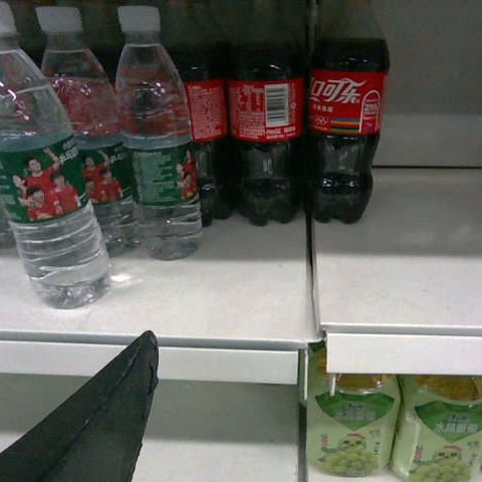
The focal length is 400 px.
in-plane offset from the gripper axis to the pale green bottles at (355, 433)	Right by 65 mm / down by 310 mm.
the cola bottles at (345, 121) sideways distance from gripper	Right by 48 mm.
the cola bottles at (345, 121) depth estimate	393 mm.
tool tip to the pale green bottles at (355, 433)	371 mm.
